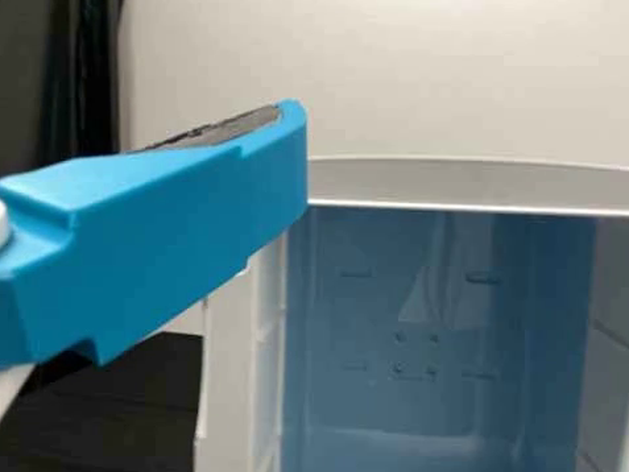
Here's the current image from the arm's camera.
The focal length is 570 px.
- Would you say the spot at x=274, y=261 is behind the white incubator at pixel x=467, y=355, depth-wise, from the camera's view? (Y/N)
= N
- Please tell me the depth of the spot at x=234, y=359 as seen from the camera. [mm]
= 317
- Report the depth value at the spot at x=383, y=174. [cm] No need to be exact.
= 30
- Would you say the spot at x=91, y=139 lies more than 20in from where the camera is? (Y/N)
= Y
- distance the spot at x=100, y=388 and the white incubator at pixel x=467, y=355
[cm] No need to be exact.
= 66
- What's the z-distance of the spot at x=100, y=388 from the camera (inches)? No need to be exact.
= 37
